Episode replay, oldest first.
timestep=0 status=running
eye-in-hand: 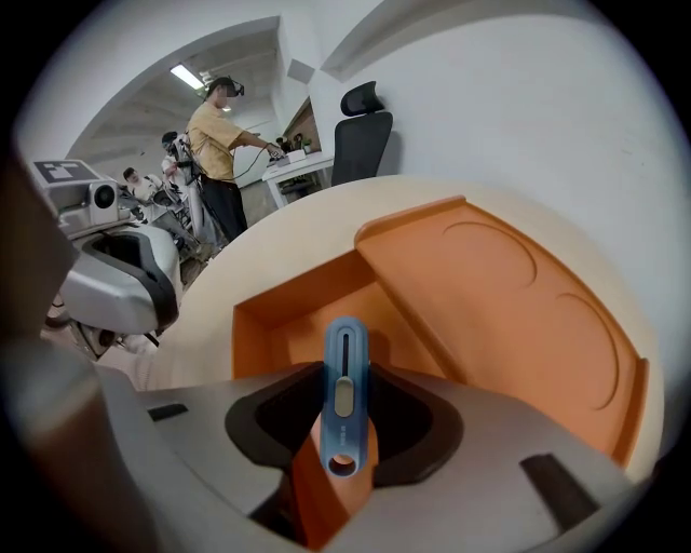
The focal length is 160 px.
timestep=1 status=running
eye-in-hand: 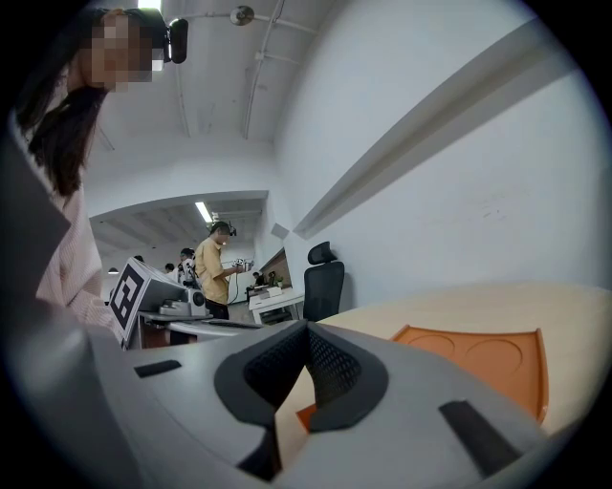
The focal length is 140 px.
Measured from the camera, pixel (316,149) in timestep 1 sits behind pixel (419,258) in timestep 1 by 40.1 cm.
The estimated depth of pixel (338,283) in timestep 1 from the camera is 105.1 cm.
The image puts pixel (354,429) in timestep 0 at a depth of 8.0 cm.
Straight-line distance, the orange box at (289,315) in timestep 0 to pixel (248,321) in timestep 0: 4.4 cm.
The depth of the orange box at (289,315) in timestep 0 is 16.8 cm.
